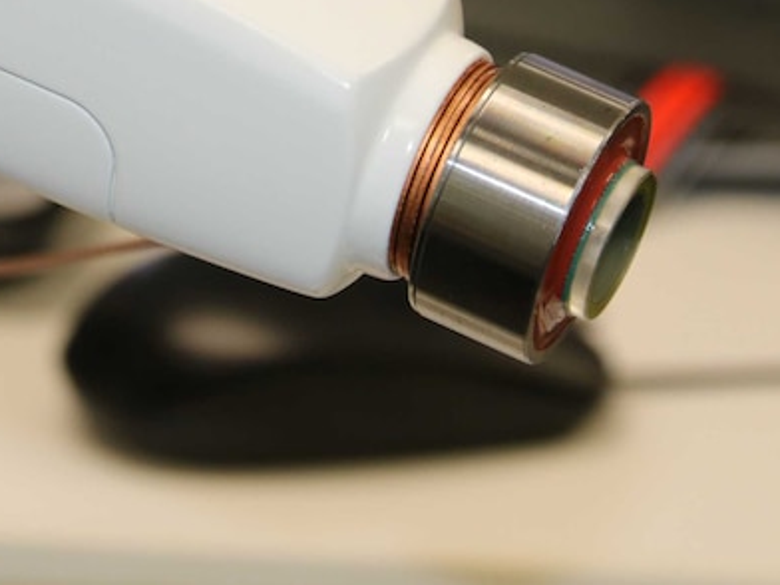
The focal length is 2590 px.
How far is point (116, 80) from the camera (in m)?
0.32
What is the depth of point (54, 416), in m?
0.44
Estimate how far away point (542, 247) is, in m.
0.31
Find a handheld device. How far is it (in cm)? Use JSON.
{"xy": [174, 36], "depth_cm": 31.4}
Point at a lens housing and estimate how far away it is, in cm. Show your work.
Position in the image: (526, 205)
Endpoints: (470, 337), (578, 74)
Apparent size = √((578 − 470)² + (337 − 74)²) = 284 px
Actual size ≈ 3.5 cm
Depth = focal length × actual size ÷ apparent size = 2590 × 3.5 ÷ 284 = 31.9 cm
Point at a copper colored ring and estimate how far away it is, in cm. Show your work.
Position in the image: (436, 160)
Endpoints: (390, 265), (480, 60)
Apparent size = √((480 − 390)² + (265 − 60)²) = 224 px
Actual size ≈ 2.7 cm
Depth = focal length × actual size ÷ apparent size = 2590 × 2.7 ÷ 224 = 31.2 cm
